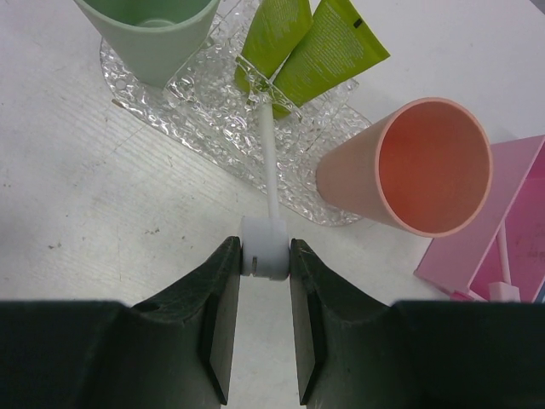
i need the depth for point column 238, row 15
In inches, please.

9 in or so.

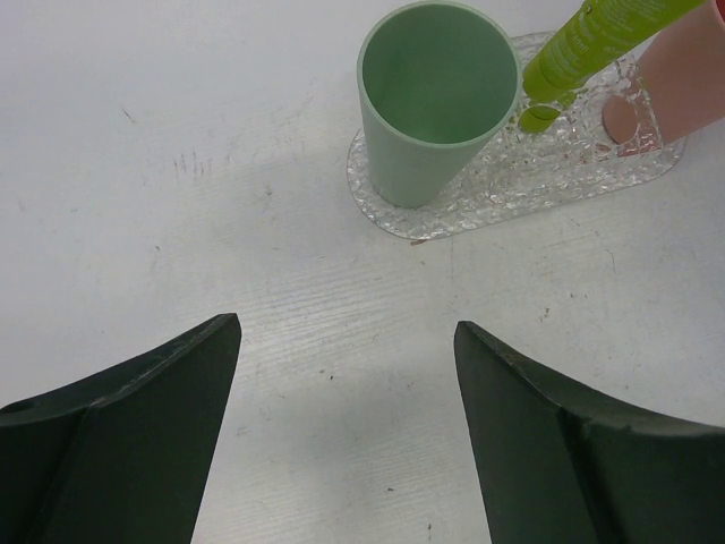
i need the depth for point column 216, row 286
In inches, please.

13 in or so.

